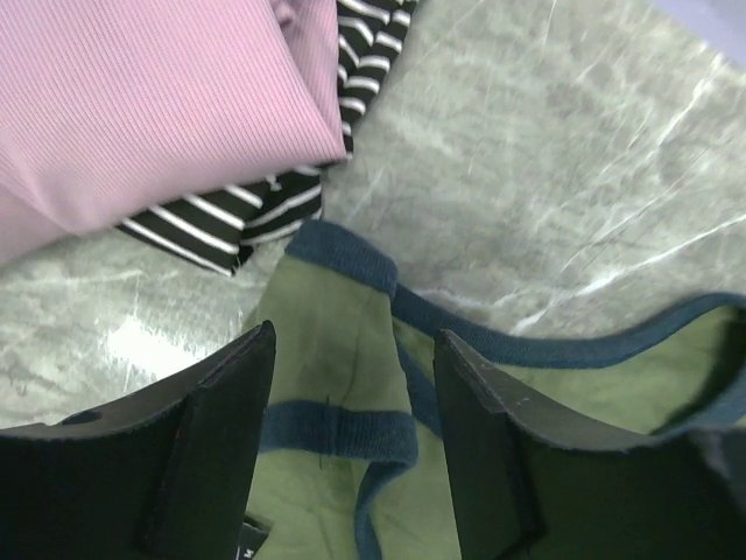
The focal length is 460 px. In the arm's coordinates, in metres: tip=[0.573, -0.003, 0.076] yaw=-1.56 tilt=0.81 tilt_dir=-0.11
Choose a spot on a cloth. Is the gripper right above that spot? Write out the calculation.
Cloth: pixel (138, 107)
Spot straight below the gripper: (353, 337)
Offset right in the picture ≈ -0.063 m
Offset up in the picture ≈ 0.069 m
Picture right, in the arm's axes = (cos(yaw), sin(yaw)) = (cos(-1.56), sin(-1.56)) = (0.011, -1.000)
Picture up, in the arm's axes = (-sin(yaw), cos(yaw)) = (1.000, 0.011)
Move = offset right · picture right + offset up · picture up = -0.063 · (0.011, -1.000) + 0.069 · (1.000, 0.011) = (0.068, 0.064) m
Target = tip + move = (0.573, -0.003) + (0.068, 0.064) = (0.641, 0.061) m
Distance to move = √(0.068² + 0.064²) = 0.093 m
Lined up (within 0.02 m)? 0.093 ≥ 0.02, so no
